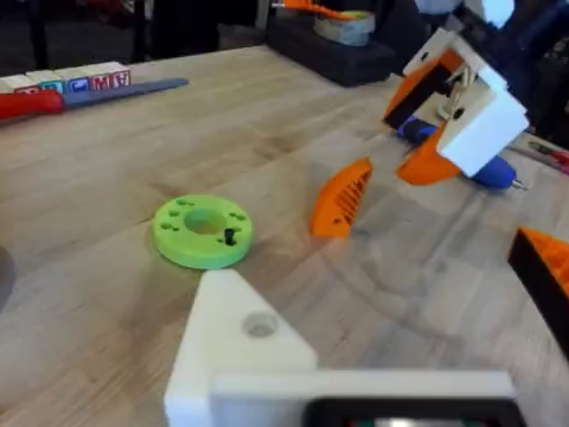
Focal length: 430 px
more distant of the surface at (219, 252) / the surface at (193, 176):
surface at (193, 176)
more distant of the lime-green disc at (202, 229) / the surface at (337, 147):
surface at (337, 147)
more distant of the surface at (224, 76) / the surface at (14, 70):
surface at (14, 70)
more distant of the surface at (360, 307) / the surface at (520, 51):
surface at (360, 307)
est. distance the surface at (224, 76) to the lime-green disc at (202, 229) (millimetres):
417
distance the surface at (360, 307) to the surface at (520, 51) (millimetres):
237
